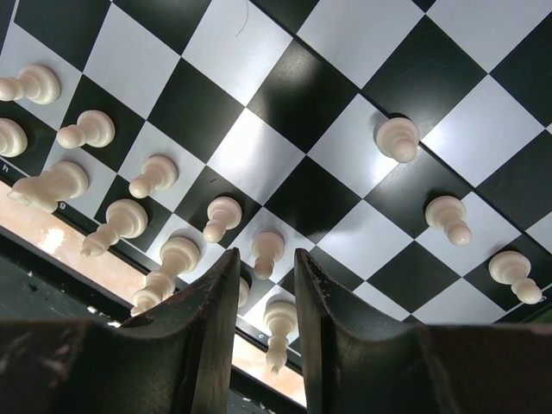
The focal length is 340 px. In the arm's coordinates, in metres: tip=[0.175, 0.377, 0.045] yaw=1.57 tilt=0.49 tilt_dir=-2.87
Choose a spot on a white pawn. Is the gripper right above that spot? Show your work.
White pawn: pixel (37, 84)
Going straight down, the gripper lands at: (267, 255)
Offset right in the picture: about -0.097 m
Offset up in the picture: about 0.069 m
Picture right, in the arm's axes = (cos(yaw), sin(yaw)) = (cos(1.57), sin(1.57)) = (0.001, 1.000)
Picture up, in the arm's axes = (-sin(yaw), cos(yaw)) = (-1.000, 0.001)
Move = offset right * picture right + offset up * picture up = -0.097 * (0.001, 1.000) + 0.069 * (-1.000, 0.001) = (-0.069, -0.097) m
Goal = tip + move = (0.175, 0.377) + (-0.069, -0.097) = (0.106, 0.280) m
Length of the move = sqrt((-0.069)^2 + (-0.097)^2) = 0.119 m
Lined up (within 0.02 m)? 0.119 >= 0.02, so no
